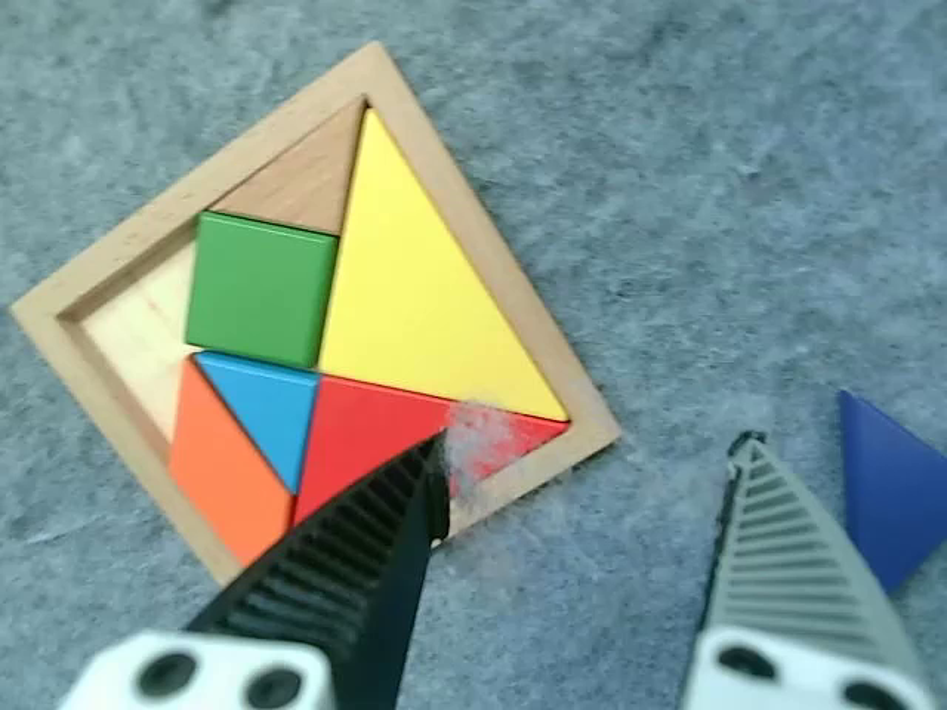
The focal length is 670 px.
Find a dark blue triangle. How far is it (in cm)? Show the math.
Pixel: (895, 479)
Opposite edges: (891, 419), (901, 584)
Span in pixels = √((901 - 891)² + (584 - 419)²) = 165 px
Physical span ≈ 4.6 cm
Depth = focal length × physical span / span in pixels = 670 × 4.6 / 165 = 18.7 cm
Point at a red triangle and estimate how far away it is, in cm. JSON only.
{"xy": [372, 432], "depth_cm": 18.1}
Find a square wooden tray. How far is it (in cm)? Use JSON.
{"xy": [481, 244], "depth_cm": 17.0}
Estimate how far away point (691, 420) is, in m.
0.185
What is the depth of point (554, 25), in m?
0.166
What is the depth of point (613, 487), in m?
0.191
